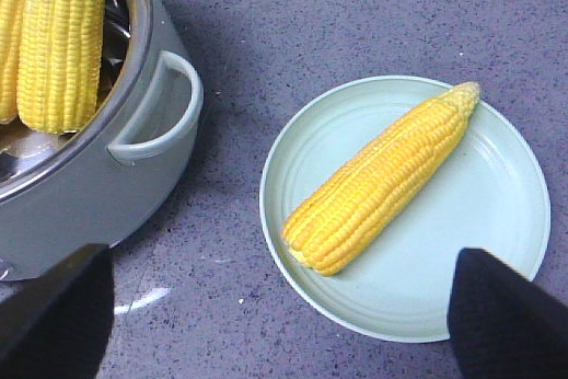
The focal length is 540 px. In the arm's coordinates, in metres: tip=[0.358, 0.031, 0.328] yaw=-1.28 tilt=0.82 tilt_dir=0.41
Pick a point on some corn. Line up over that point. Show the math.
Corn: at (336, 222)
Going straight down, the gripper lands at: (324, 371)
Gap right in the picture ≈ 0.011 m
Gap up in the picture ≈ 0.085 m
Picture right, in the arm's axes = (cos(yaw), sin(yaw)) = (cos(-1.28), sin(-1.28)) = (0.287, -0.958)
Picture up, in the arm's axes = (-sin(yaw), cos(yaw)) = (0.958, 0.287)
Move = gap right × picture right + gap up × picture up = 0.011 × (0.287, -0.958) + 0.085 × (0.958, 0.287) = (0.085, 0.014) m
New position = tip + move = (0.358, 0.031) + (0.085, 0.014) = (0.443, 0.045) m
Distance to move = √(0.085² + 0.014²) = 0.086 m
Lined up before moving (within 0.02 m)? 0.086 ≥ 0.02, so no
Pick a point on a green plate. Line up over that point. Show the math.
Green plate: at (485, 201)
Going straight down, the gripper lands at: (324, 371)
Gap right in the picture ≈ 0.116 m
Gap up in the picture ≈ 0.112 m
Picture right, in the arm's axes = (cos(yaw), sin(yaw)) = (cos(-1.28), sin(-1.28)) = (0.287, -0.958)
Picture up, in the arm's axes = (-sin(yaw), cos(yaw)) = (0.958, 0.287)
Move = gap right × picture right + gap up × picture up = 0.116 × (0.287, -0.958) + 0.112 × (0.958, 0.287) = (0.141, -0.079) m
New position = tip + move = (0.358, 0.031) + (0.141, -0.079) = (0.499, -0.048) m
Distance to move = √(0.141² + (-0.079)²) = 0.162 m
Lined up before moving (within 0.02 m)? 0.162 ≥ 0.02, so no
